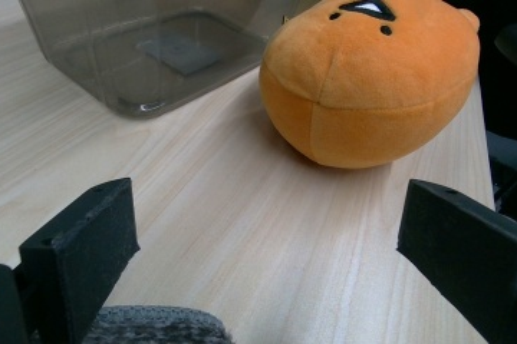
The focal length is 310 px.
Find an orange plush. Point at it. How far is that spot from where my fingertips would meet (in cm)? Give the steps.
Where the fingertips would meet: at (266, 192), depth ≈ 11.4 cm
Orange plush: at (366, 79), depth ≈ 14.8 cm
Ahead = object depth − fingertip depth = 14.8 − 11.4 = 3.4 cm
Right of the fingertips ≈ 5.1 cm
Down from the fingertips ≈ -5.2 cm
Straight-line distance = √(ahead² + right² + down²) = √(3.4² + 5.1² + (-5.2)²) = 8.0 cm
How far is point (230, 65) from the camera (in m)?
0.26
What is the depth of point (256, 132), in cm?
23.2
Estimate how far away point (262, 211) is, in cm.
18.5
